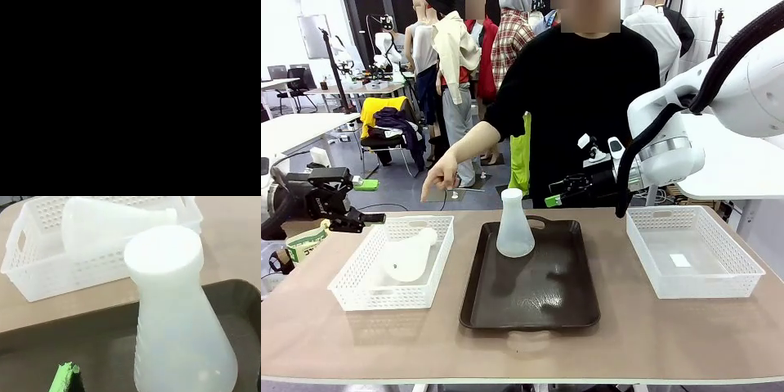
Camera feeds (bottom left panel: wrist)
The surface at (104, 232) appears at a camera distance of 17.3 inches.
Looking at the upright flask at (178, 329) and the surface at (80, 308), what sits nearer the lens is the upright flask at (178, 329).
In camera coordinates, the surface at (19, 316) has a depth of 17.9 inches.
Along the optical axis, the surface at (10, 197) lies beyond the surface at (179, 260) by 110.6 inches.
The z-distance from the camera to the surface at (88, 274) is 17.4 inches.
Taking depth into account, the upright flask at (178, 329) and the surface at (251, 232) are 12.9 inches apart.
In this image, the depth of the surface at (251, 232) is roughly 18.4 inches.
